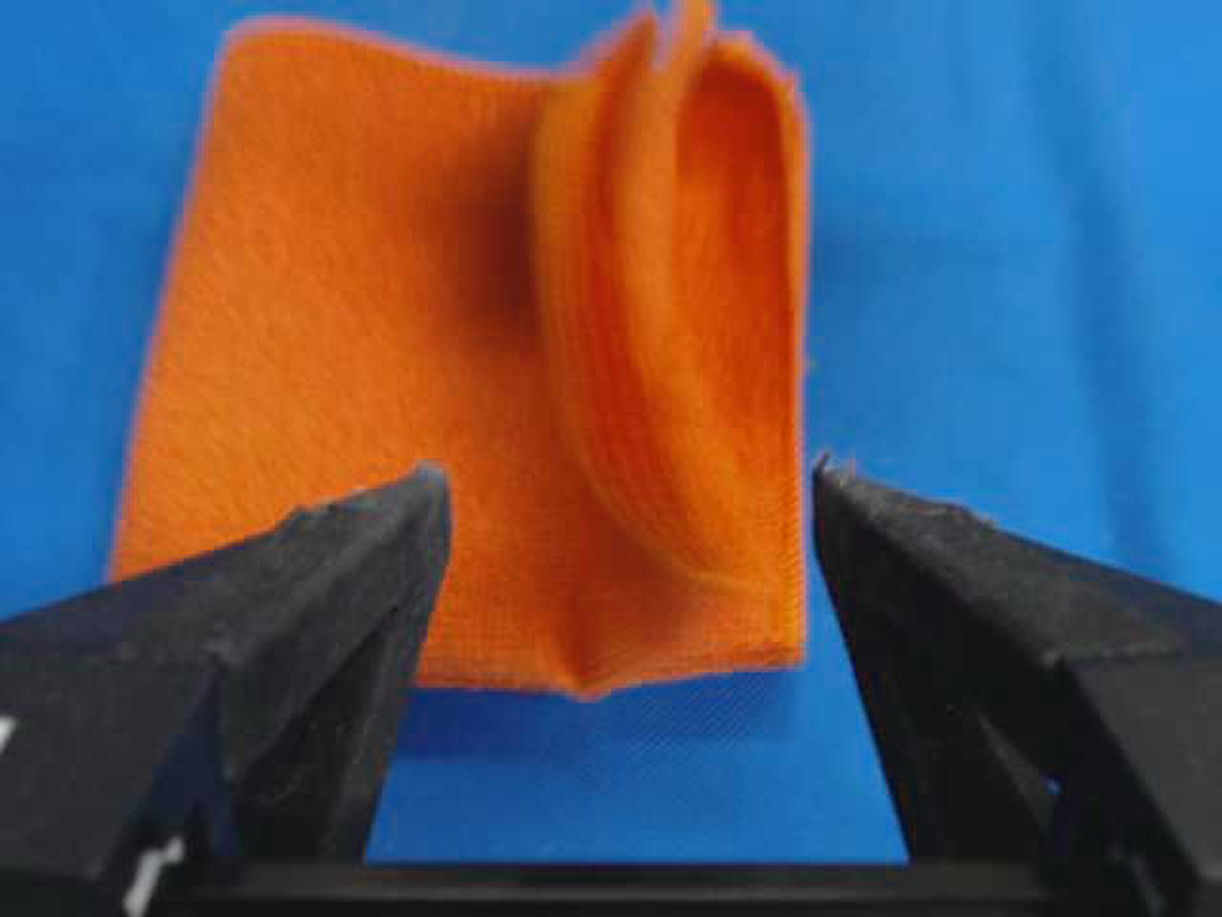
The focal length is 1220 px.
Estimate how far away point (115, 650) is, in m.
0.082
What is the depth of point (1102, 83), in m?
0.296
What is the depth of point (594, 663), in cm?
23.4
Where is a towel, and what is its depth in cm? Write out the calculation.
Position in the image: (478, 365)
Edges: (153, 343), (803, 349)
Size in the image = √((803 − 153)² + (349 − 343)²) = 650 px
Physical size ≈ 14.4 cm
Distance from the camera = focal length × physical size / size in the image = 1220 × 14.4 / 650 = 27.0 cm
